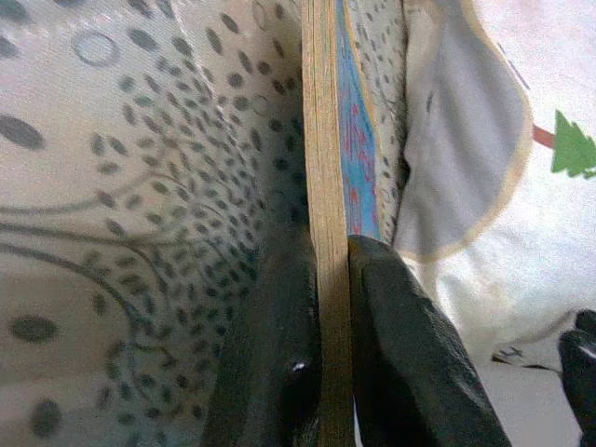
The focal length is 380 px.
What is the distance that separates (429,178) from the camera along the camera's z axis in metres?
0.285

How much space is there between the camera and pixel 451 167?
10.82 inches

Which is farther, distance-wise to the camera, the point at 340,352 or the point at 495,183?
the point at 495,183

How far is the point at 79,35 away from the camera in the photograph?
79mm

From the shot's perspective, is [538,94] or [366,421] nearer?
[366,421]

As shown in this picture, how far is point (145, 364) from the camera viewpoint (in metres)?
0.086

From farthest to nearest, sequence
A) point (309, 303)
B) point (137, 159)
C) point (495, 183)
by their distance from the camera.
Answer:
point (495, 183), point (137, 159), point (309, 303)

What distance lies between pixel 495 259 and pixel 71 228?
288mm

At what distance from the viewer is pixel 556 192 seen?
29.3cm

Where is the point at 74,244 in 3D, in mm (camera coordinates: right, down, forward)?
(-46, 5, 76)

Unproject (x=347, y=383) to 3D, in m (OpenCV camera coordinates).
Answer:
(0.009, 0.034, 0.079)

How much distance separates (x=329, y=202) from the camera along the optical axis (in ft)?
0.297

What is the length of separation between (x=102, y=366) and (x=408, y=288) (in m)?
0.064

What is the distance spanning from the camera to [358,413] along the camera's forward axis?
73mm

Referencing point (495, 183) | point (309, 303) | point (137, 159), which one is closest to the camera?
point (309, 303)

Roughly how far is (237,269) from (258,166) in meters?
0.034

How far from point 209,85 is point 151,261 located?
52 mm

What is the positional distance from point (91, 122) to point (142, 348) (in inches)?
2.00

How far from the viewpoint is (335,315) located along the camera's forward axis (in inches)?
3.23

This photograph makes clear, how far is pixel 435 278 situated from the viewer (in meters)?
0.290

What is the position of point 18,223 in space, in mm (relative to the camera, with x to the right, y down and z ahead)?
(-52, 0, 69)
